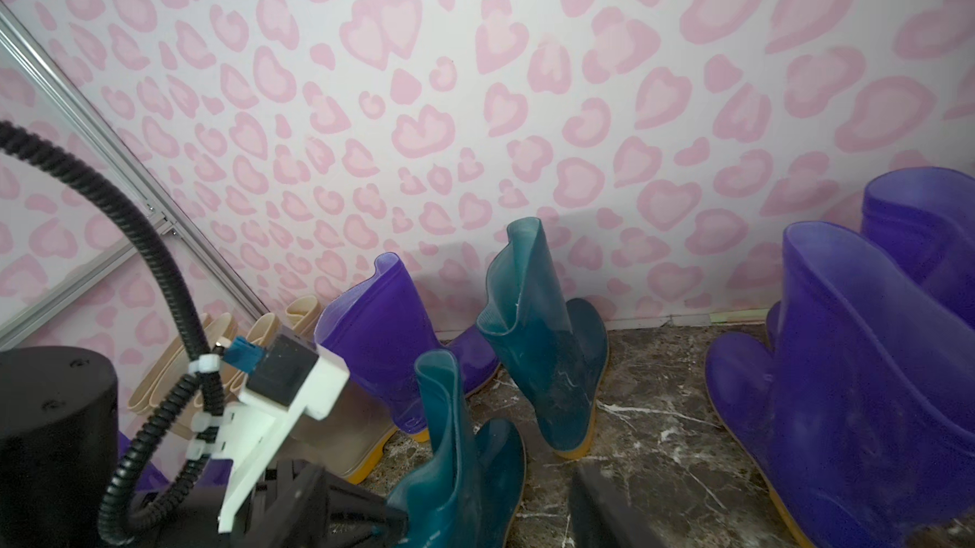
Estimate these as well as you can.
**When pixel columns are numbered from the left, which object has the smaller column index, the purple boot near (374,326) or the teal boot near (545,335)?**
the purple boot

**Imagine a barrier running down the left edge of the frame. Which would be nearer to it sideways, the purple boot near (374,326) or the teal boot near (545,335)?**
the purple boot

